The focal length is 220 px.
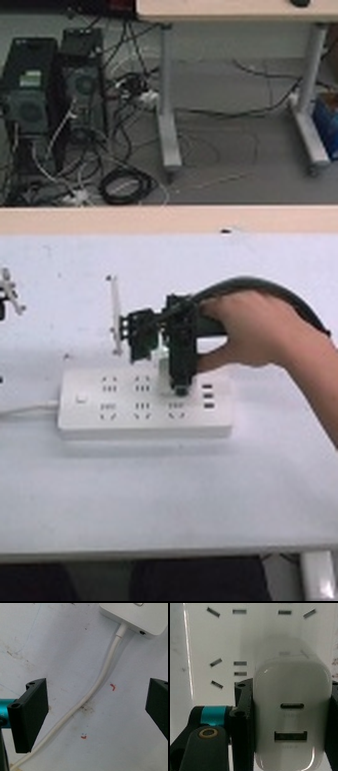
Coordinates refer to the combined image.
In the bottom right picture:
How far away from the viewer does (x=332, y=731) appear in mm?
86

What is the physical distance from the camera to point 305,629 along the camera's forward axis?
12.8cm

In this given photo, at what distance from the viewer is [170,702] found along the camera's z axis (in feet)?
0.565

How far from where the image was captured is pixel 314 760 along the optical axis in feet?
0.308

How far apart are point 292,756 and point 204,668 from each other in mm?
73

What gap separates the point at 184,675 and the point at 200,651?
41 millimetres

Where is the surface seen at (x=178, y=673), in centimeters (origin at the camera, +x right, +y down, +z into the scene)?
(-5.5, -1.0, 16.4)

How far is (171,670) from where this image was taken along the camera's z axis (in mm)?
163

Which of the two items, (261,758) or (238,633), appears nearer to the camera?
(261,758)

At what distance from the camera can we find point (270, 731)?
90mm

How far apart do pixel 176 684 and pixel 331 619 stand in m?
0.116

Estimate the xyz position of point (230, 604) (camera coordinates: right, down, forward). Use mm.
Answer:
(-12, -45, 122)

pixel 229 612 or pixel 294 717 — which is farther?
pixel 229 612

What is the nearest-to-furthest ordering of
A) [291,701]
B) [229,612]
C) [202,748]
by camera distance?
[202,748]
[291,701]
[229,612]

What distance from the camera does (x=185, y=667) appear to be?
16.3cm

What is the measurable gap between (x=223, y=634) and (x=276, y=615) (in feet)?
0.103

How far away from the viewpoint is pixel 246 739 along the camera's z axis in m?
0.080
